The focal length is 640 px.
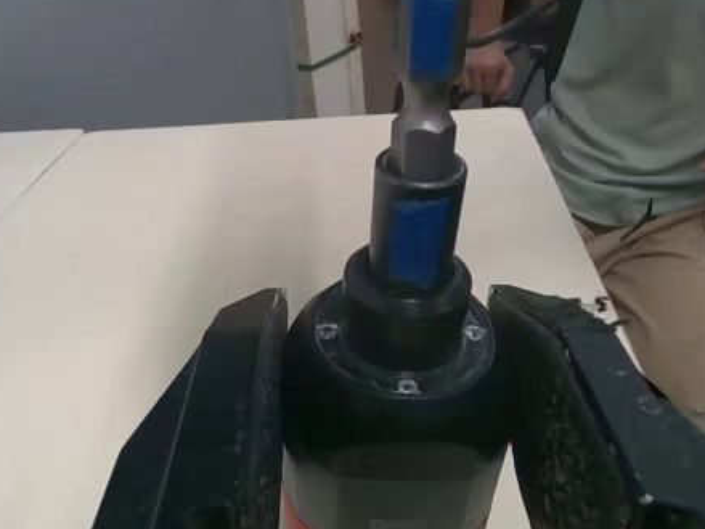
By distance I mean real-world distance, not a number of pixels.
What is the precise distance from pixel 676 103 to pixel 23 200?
756mm

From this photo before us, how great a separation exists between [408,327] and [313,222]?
0.327m

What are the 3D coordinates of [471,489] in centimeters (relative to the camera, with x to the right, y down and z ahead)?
(1.6, 3.0, 8.4)

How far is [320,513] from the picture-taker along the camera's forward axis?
0.089 meters

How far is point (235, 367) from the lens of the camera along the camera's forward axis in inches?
2.83

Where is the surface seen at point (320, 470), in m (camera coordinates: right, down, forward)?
(-0.004, 0.027, 0.083)

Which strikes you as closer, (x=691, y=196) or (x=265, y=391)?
(x=265, y=391)

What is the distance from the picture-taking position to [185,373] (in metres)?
0.071

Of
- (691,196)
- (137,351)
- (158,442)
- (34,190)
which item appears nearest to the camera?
(158,442)

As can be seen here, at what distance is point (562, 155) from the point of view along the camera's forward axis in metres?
0.896

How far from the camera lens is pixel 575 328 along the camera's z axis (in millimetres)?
76

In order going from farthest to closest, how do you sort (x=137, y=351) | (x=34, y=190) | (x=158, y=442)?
(x=34, y=190) > (x=137, y=351) > (x=158, y=442)

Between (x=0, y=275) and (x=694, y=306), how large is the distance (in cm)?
80.1

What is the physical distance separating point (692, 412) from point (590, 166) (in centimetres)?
35.3

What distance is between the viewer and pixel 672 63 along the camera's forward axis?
786mm

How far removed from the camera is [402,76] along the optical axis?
0.069 meters

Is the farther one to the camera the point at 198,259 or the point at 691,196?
the point at 691,196

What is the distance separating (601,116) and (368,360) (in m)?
0.881

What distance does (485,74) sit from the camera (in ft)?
2.944

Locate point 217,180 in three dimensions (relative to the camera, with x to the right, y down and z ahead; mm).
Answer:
(-98, -61, 455)

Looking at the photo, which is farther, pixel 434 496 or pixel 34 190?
pixel 34 190

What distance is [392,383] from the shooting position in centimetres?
7.7

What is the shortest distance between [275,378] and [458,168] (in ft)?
0.115
